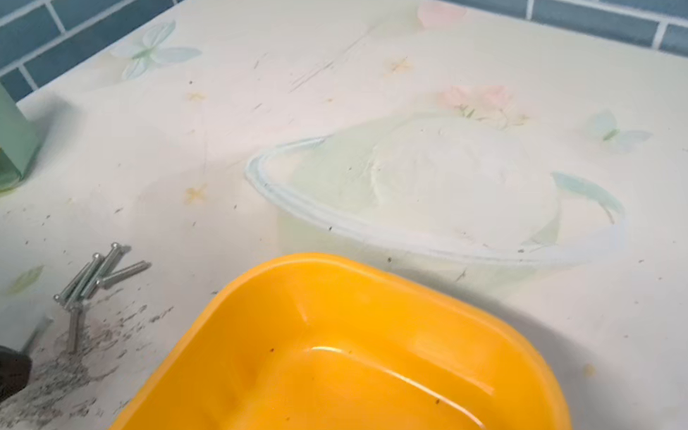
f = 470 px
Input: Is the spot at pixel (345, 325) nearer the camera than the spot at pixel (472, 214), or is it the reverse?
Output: spot at pixel (345, 325)
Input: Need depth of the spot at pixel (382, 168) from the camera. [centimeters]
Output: 37.8
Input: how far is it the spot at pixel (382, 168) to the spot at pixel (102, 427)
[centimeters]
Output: 25.2
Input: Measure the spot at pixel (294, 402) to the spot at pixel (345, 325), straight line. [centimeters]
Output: 4.9
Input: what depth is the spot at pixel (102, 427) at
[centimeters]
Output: 26.5
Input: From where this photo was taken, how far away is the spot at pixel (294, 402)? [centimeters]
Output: 25.6
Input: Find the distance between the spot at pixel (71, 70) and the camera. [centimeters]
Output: 56.0
